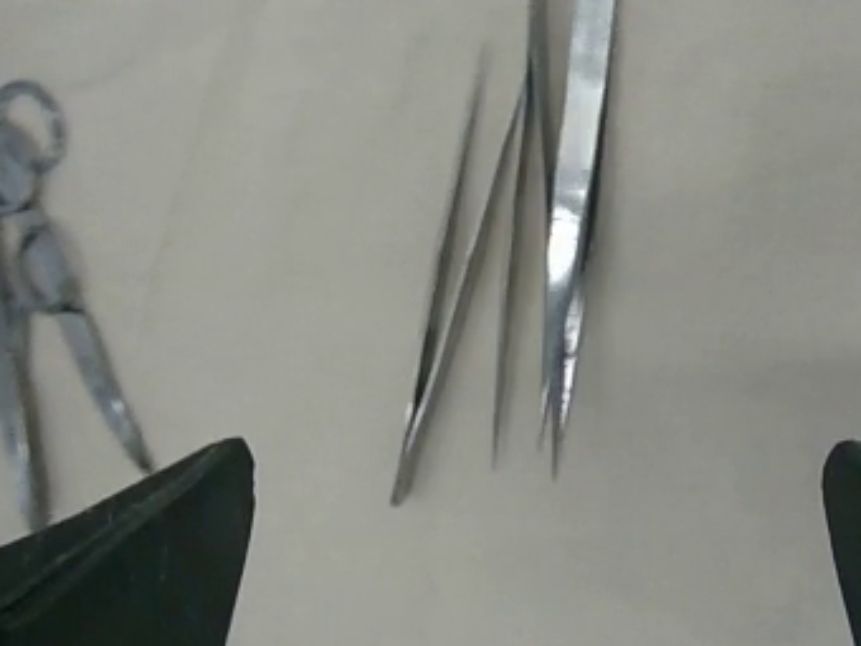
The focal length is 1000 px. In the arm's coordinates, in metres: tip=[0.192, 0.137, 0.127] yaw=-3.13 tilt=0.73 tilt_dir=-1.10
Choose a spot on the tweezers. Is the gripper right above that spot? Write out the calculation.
Tweezers: at (571, 201)
Spot straight below the gripper: (707, 323)
Offset right in the picture: about -0.036 m
Offset up in the picture: about 0.030 m
Picture right, in the arm's axes = (cos(yaw), sin(yaw)) = (cos(-3.13), sin(-3.13)) = (-1.000, -0.012)
Picture up, in the arm's axes = (-sin(yaw), cos(yaw)) = (0.012, -1.000)
Move = offset right * picture right + offset up * picture up = -0.036 * (-1.000, -0.012) + 0.030 * (0.012, -1.000) = (0.036, -0.030) m
New position = tip + move = (0.192, 0.137) + (0.036, -0.030) = (0.228, 0.107) m
Distance to move = sqrt(0.036^2 + (-0.030)^2) = 0.047 m
Lined up (within 0.02 m)? 0.047 >= 0.02, so no
